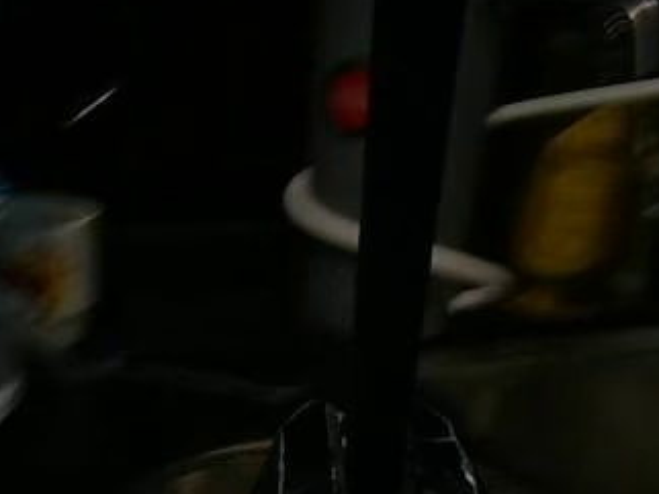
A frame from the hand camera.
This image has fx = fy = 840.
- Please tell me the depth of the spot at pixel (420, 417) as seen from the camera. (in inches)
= 3.8
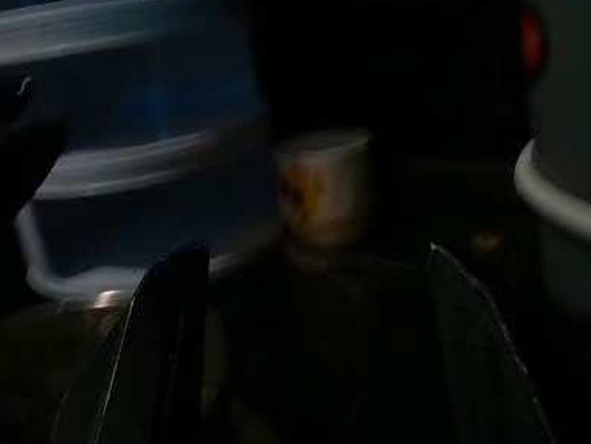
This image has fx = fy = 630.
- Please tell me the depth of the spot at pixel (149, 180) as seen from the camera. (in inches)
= 17.2
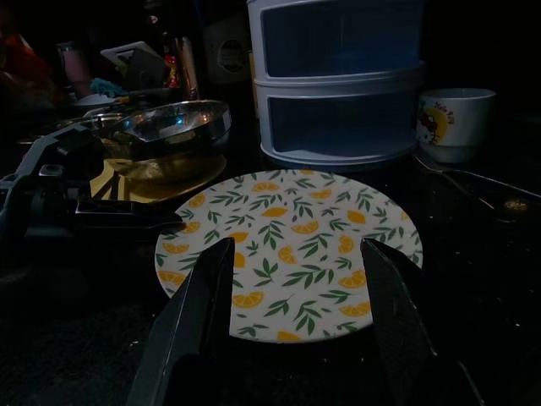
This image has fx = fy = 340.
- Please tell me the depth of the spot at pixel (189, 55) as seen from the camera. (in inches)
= 26.4
